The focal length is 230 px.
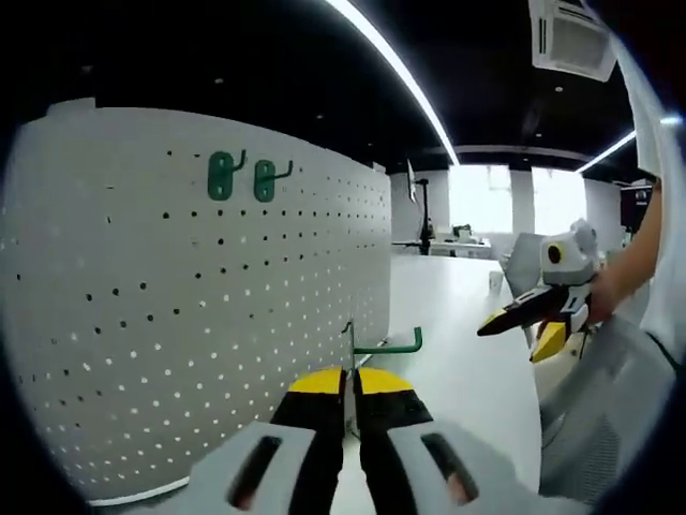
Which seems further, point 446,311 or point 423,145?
point 423,145

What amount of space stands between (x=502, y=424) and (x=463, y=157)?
5.637 metres

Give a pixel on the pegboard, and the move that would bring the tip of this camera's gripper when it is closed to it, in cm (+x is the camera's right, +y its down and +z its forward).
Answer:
(193, 323), offset (-12.9, 0.2, 3.5)

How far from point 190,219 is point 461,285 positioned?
1.043 m

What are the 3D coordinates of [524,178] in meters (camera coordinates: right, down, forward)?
(4.339, -2.029, 3.941)

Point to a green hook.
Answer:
[398, 350]

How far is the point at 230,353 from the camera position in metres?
0.191

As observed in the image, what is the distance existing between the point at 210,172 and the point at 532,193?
20.126ft

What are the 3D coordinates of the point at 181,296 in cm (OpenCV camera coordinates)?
(-13.5, 2.8, 15.0)

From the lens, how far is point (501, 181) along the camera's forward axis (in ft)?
13.815

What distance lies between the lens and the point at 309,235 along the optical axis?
0.275 meters

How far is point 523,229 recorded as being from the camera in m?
4.105

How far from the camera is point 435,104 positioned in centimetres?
267.9

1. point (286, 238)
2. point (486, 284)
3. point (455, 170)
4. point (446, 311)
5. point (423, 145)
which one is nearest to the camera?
point (286, 238)

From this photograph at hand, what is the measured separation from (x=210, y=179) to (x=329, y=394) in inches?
7.31

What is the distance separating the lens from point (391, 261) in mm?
1667

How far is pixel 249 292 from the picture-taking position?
0.210 meters

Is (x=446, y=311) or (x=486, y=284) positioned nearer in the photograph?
(x=446, y=311)

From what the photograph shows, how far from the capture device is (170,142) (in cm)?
12.2
